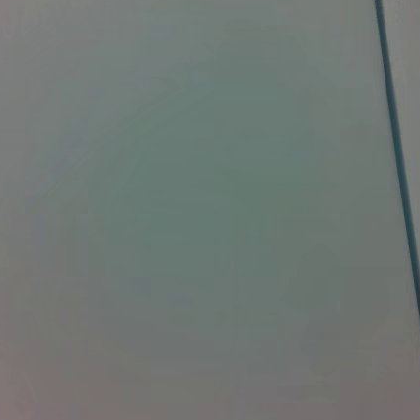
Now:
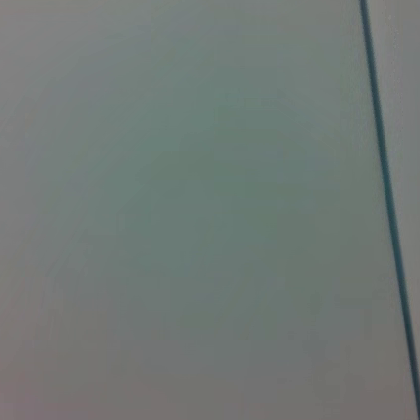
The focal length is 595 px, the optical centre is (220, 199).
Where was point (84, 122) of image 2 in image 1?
[77, 162]
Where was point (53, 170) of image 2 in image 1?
[46, 210]
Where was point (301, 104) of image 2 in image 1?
[296, 141]
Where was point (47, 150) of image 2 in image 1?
[40, 191]
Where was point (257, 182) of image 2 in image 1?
[253, 220]
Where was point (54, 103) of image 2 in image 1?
[47, 143]
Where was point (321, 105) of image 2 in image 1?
[317, 142]
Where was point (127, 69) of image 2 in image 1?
[121, 108]
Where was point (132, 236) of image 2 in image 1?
[126, 276]
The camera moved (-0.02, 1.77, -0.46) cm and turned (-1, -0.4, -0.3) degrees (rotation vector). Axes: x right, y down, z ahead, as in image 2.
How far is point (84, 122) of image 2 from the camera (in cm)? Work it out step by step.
Match in image 1: (77, 162)
Lens distortion: small
Corrected for the turn = (77, 162) rotated by (1, 0.4, 0.3) degrees = (81, 151)
Shift in y = 151 - 122 = 29 px
Pixels from centre = 151 - 199 = -48 px
Depth = (focal length × move down - pixels from centre × move ahead) / shift = (595 × 1.77 - (-48) × (-0.46)) / 29 = (1053.15 - 22.08) / 29 = 1031.07 / 29 = 35.6 cm
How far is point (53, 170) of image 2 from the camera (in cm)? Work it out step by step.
Match in image 1: (46, 210)
Lens distortion: small
Corrected for the turn = (46, 210) rotated by (1, 0.4, 0.3) degrees = (50, 199)
Shift in y = 199 - 170 = 29 px
Pixels from centre = 199 - 199 = 0 px
Depth = (focal length × move down - pixels from centre × move ahead) / shift = (595 × 1.77 - 0 × (-0.46)) / 29 = (1053.15 - 0) / 29 = 1053.15 / 29 = 36.3 cm
